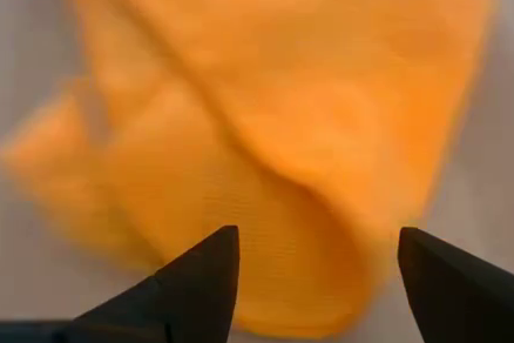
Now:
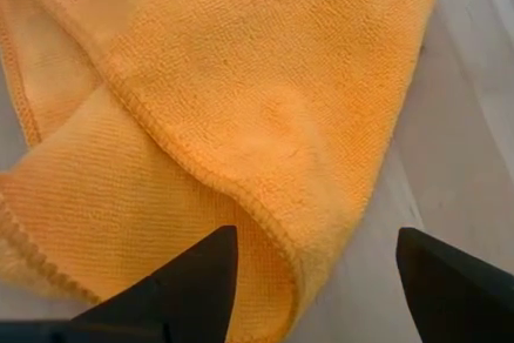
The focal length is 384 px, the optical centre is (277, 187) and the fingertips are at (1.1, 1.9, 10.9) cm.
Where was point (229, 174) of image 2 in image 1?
[303, 166]
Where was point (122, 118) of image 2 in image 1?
[200, 106]
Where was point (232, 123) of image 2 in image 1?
[302, 122]
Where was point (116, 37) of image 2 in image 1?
[193, 32]
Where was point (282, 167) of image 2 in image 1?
[349, 163]
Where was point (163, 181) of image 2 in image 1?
[239, 170]
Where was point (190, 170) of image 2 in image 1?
[266, 161]
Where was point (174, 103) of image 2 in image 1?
[246, 99]
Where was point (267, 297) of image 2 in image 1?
[332, 285]
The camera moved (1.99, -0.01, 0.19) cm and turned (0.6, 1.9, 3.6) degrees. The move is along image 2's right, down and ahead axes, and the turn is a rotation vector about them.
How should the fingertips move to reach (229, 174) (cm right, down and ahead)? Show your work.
Match in image 1: (303, 166)
Lens distortion: small
Without the rotation = (303, 166) rotated by (-0.6, -1.9, -3.6) degrees = (289, 169)
Disparity in x = 289 - 229 = 60 px
Pixels from centre = 289 - 277 = 12 px
Depth = (focal length · move right - pixels from centre · move ahead) / disparity = (384 · 1.99 - 12 · 0.19) / 60 = (764.16 - 2.28) / 60 = 761.88 / 60 = 12.7 cm
Right of the camera = (x - centre x) · depth / focal length = (229 - 277) · 12.7 / 384 = -1.6 cm
Down from the camera = (y - centre y) · depth / focal length = (174 - 187) · 12.7 / 384 = -0.4 cm
Offset = (right, down, depth) - fingertips = (-1.6, -0.4, 12.7) - (1.1, 1.9, 10.9) = (-2.7, -2.3, 1.8) cm
Would the fingertips close on that exact spot? no
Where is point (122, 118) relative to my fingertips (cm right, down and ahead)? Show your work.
Match in image 1: (200, 106)
Lens distortion: small
Without the rotation = (200, 106) rotated by (-0.6, -1.9, -3.6) degrees = (182, 115)
Disparity in x = 182 - 122 = 60 px
Pixels from centre = 182 - 277 = -95 px
Depth = (focal length · move right - pixels from centre · move ahead) / disparity = (384 · 1.99 - (-95) · 0.19) / 60 = (764.16 - (-18.05)) / 60 = 782.21 / 60 = 13.0 cm
Right of the camera = (x - centre x) · depth / focal length = (122 - 277) · 13.0 / 384 = -5.2 cm
Down from the camera = (y - centre y) · depth / focal length = (118 - 187) · 13.0 / 384 = -2.3 cm
Offset = (right, down, depth) - fingertips = (-5.2, -2.3, 13.0) - (1.1, 1.9, 10.9) = (-6.3, -4.2, 2.1) cm
Would the fingertips close on that exact spot? no
